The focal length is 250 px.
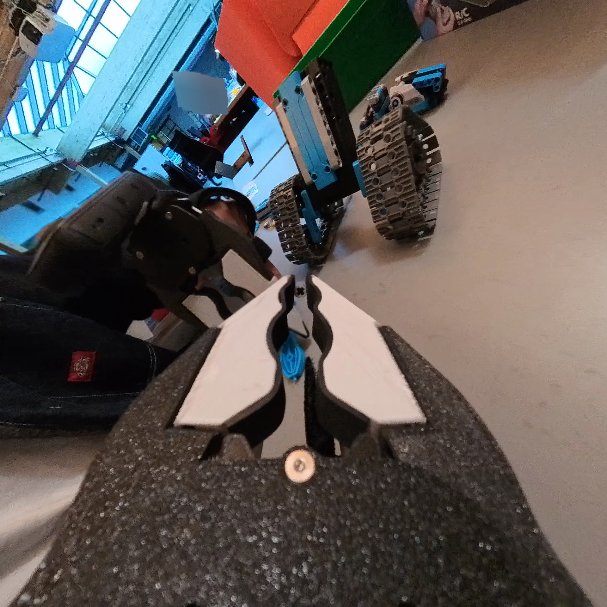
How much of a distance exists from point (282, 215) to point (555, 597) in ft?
0.95

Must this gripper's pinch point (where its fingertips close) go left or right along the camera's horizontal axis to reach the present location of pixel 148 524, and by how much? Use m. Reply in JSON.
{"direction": "left", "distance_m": 0.026}

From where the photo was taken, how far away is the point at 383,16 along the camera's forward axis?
0.42m

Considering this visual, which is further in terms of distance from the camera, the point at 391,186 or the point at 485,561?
the point at 391,186

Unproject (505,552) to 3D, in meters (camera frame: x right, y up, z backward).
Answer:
(0.032, -0.040, -0.041)

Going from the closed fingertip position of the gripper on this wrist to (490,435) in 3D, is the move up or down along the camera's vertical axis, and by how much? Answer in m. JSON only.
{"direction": "down", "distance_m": 0.047}

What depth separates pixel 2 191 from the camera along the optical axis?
4.68 meters

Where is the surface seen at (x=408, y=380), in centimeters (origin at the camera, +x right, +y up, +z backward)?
(3.1, -2.2, -7.4)

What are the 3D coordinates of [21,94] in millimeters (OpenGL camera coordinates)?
(-4149, 3079, -3749)

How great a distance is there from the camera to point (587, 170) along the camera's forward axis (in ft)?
0.52

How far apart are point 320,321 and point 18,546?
1.036 ft

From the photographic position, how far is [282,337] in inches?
4.22

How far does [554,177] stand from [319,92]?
0.603 ft

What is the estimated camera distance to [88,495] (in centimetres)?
5.1

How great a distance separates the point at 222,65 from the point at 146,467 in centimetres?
660.8

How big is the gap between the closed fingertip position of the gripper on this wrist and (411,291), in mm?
98

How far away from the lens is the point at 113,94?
15.853ft

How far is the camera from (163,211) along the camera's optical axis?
0.626ft

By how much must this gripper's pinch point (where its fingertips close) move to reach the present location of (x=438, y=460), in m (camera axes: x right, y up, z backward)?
(0.031, -0.050, 0.096)

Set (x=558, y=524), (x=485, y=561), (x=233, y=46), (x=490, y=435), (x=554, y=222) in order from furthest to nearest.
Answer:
(x=233, y=46) → (x=554, y=222) → (x=558, y=524) → (x=490, y=435) → (x=485, y=561)

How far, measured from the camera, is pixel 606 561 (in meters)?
0.09

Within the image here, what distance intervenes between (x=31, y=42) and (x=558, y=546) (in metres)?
5.32

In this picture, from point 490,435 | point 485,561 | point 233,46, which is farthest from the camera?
point 233,46

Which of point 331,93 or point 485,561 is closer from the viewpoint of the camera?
point 485,561

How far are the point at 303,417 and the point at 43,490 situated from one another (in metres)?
0.25

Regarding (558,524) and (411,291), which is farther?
(411,291)

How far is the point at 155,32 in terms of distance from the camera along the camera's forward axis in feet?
14.83
